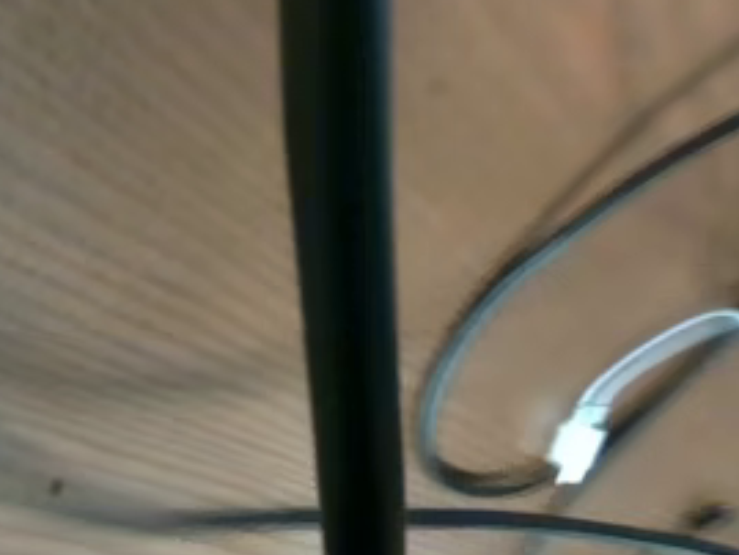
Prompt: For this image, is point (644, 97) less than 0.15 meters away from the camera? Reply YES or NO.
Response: NO.

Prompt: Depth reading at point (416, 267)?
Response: Roughly 0.201 meters.

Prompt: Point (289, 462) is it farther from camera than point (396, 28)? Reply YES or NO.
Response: YES.

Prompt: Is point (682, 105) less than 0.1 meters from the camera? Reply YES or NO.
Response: NO.

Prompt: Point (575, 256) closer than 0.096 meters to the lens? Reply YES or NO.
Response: NO.

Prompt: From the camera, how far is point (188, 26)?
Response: Roughly 0.132 meters.

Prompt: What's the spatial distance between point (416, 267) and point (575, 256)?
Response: Roughly 0.058 meters.

